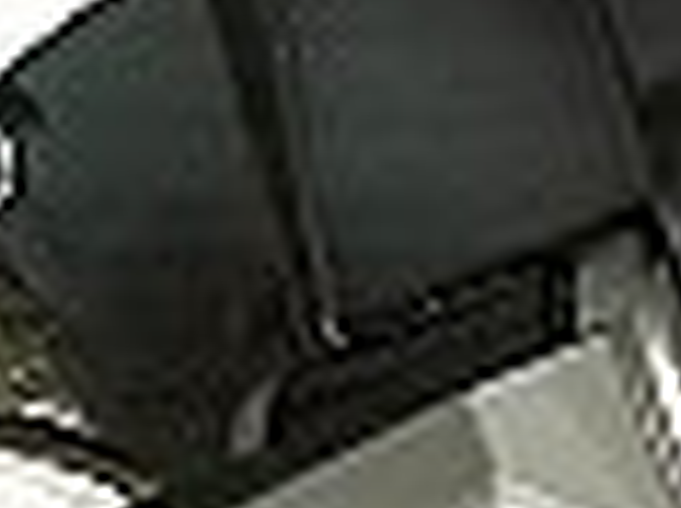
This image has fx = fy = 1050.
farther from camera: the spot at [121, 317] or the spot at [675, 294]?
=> Comparing how far the spot at [121, 317] and the spot at [675, 294] are from the camera, the farther is the spot at [121, 317].
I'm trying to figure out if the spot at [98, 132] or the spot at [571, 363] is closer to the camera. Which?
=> Of the spot at [571, 363] and the spot at [98, 132], the one nearer the lens is the spot at [571, 363].
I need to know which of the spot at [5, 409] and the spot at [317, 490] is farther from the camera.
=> Of the spot at [5, 409] and the spot at [317, 490], the one farther from the camera is the spot at [5, 409].
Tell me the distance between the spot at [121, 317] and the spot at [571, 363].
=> The Euclidean distance from the spot at [121, 317] to the spot at [571, 363] measures 31.9 centimeters.
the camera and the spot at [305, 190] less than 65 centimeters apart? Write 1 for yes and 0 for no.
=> 1
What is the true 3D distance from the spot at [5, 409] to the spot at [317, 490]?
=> The real-world distance between the spot at [5, 409] and the spot at [317, 490] is approximately 15.9 centimeters.
